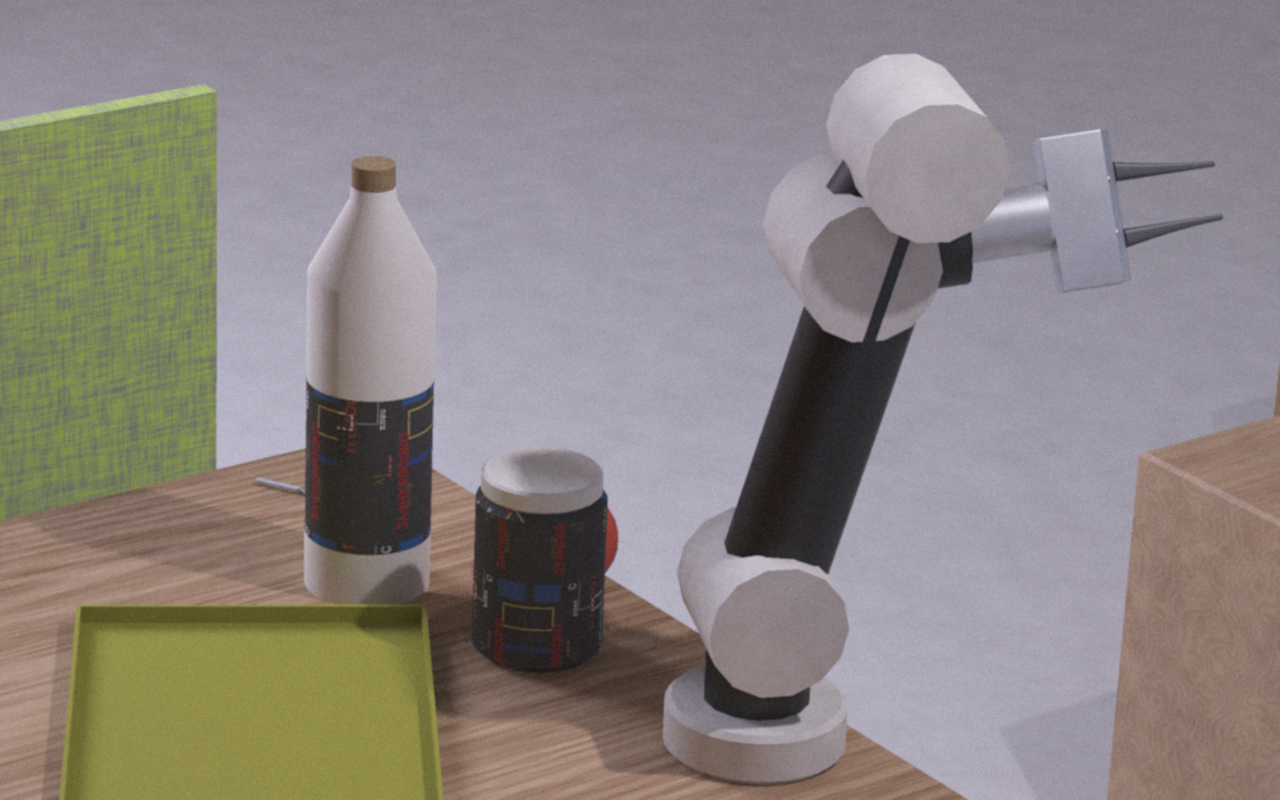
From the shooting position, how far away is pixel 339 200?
566.7 cm

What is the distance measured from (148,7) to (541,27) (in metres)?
0.60

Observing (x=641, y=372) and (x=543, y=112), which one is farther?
(x=543, y=112)

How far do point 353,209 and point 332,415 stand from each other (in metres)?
0.14

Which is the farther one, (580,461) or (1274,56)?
(1274,56)

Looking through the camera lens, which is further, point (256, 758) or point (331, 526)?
point (331, 526)

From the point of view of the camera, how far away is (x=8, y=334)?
3289 mm

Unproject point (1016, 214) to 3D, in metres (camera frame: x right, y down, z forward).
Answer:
(0.236, -0.116, 2.639)

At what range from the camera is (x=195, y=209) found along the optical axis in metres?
3.35

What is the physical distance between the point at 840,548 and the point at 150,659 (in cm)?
193.8

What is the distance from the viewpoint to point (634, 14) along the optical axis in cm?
649.1

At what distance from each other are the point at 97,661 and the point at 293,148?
307.5 cm

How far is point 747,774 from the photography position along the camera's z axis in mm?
2701

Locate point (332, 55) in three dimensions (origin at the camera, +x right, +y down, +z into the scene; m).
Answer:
(-0.455, -0.510, 6.244)

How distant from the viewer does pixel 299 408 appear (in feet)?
16.40

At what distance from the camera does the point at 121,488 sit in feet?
11.17

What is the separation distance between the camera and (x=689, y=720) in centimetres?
271.3

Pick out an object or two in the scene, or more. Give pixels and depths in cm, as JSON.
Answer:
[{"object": "jar", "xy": [539, 559], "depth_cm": 280.5}]
